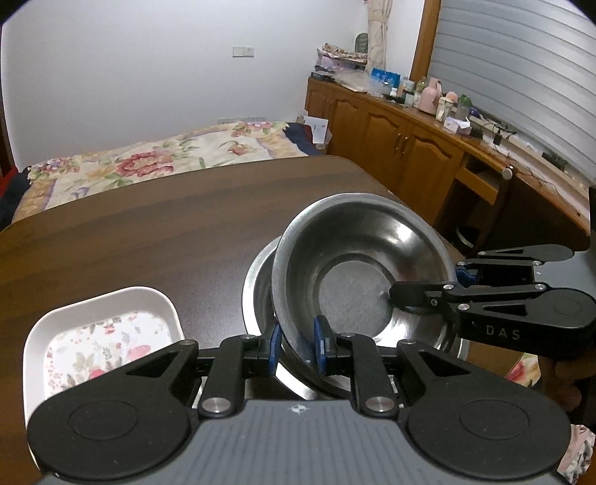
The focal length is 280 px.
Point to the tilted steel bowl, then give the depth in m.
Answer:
[357, 276], 0.209 m

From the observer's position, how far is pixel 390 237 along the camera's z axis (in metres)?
0.208

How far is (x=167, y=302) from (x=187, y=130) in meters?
2.089

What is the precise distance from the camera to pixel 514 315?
11.4cm

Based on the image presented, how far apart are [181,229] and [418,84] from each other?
71.92 inches

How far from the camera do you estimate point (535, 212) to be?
52.5 cm

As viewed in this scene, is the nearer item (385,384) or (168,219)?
(385,384)

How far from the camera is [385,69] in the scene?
1708 mm

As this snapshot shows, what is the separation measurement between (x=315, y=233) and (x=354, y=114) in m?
1.775

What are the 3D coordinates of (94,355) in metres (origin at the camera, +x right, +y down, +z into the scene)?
(-0.163, 0.074, 0.164)

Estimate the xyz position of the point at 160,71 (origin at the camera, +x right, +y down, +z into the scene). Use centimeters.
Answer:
(-99.5, -132.0, 142.1)

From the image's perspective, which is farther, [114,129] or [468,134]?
[114,129]

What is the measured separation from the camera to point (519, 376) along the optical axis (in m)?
0.439

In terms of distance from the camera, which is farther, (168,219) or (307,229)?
(168,219)

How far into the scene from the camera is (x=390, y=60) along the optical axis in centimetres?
163.6

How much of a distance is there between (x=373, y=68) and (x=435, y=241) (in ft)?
6.821

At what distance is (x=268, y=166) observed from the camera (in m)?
0.449

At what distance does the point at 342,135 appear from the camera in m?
1.818
